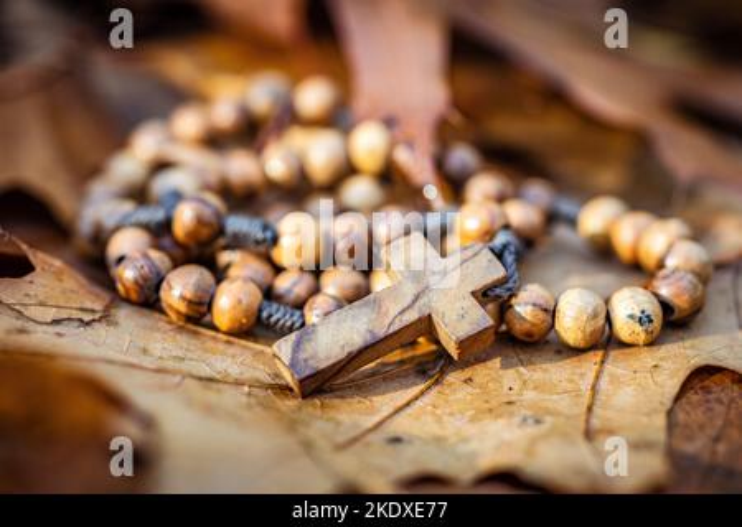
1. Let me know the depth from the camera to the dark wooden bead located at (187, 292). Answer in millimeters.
180 millimetres
